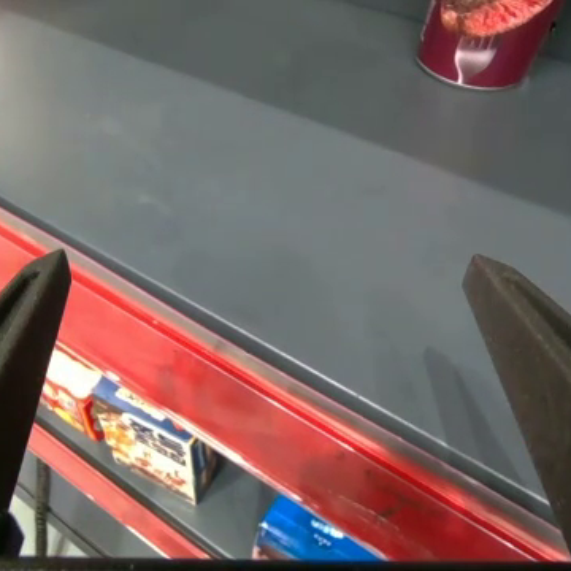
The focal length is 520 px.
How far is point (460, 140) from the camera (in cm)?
30.4
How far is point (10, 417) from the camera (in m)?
0.089
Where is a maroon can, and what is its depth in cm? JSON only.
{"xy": [482, 40], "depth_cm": 30.1}
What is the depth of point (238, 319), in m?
0.221
